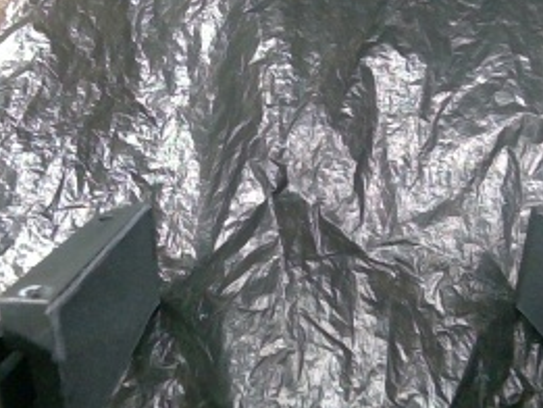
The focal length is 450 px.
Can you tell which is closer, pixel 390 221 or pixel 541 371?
pixel 541 371

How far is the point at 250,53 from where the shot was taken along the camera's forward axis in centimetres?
15.6

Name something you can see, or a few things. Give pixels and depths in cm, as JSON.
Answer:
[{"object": "crumpled black plastic bag", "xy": [311, 153], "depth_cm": 13.9}]

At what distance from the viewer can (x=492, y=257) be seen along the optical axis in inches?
4.80

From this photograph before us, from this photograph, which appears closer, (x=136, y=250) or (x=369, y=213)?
(x=136, y=250)

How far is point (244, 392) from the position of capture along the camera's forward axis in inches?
4.59

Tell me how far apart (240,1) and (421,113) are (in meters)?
0.080

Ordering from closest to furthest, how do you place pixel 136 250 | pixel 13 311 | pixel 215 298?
pixel 13 311 → pixel 136 250 → pixel 215 298

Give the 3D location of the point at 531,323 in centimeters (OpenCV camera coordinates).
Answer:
(5.5, 2.5, 9.3)

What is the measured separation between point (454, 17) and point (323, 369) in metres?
0.128

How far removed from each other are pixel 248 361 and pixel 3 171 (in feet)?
0.318

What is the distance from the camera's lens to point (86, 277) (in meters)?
0.071

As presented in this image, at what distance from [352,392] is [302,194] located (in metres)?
0.055

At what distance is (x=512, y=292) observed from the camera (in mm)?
105

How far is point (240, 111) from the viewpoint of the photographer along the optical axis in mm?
146

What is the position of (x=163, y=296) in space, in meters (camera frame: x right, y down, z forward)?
(-0.026, 0.023, 0.113)

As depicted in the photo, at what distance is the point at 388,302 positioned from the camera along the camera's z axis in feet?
0.398

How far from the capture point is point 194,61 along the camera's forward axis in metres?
0.158
